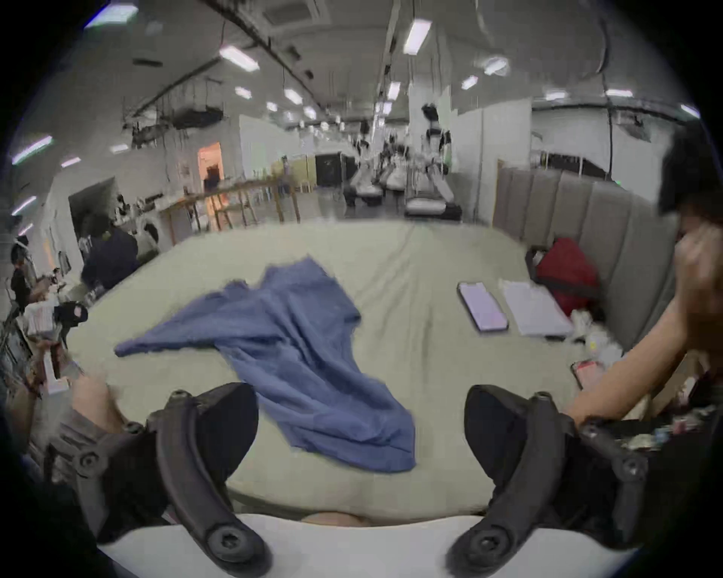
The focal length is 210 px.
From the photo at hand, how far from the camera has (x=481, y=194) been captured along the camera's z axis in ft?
8.897

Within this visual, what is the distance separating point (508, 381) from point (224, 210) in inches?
143.76

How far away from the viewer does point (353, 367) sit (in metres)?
0.332

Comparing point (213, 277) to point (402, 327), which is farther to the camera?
point (213, 277)

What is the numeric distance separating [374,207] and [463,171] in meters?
1.761

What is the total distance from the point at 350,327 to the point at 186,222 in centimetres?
316.7

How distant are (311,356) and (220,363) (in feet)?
0.610

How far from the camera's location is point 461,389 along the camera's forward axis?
291 mm

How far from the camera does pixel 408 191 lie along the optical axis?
4.356 metres

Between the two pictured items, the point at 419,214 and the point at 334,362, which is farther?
the point at 419,214

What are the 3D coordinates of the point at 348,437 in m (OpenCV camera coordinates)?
(-0.017, 0.192, 0.233)

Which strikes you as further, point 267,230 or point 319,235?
point 267,230

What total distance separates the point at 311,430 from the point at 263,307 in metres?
0.285

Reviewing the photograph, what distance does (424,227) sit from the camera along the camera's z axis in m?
1.025

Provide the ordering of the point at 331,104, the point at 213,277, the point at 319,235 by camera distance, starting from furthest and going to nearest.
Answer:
the point at 331,104 → the point at 319,235 → the point at 213,277

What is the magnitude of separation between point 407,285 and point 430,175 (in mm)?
2269

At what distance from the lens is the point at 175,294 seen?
21.68 inches

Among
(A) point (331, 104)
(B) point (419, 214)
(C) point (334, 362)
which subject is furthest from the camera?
(A) point (331, 104)

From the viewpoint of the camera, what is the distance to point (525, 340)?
0.356 meters

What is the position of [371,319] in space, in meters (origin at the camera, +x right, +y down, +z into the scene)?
(0.021, 0.064, 0.445)

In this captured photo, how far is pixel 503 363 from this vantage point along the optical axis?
319 mm

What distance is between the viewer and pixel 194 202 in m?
1.701

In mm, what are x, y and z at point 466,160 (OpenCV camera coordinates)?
(1751, -2142, 2866)
